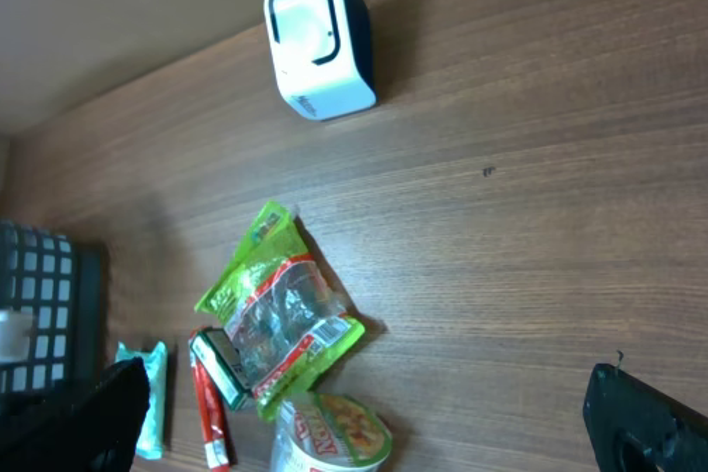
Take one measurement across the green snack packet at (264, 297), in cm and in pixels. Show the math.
Physical span ≈ 15.2 cm
Edge pixels: (235, 252), (315, 378)
Apparent span = sqrt((315 - 235)^2 + (378 - 252)^2) = 149 px
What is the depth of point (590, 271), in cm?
33.6
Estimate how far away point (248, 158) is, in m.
0.541
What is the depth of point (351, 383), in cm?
41.9
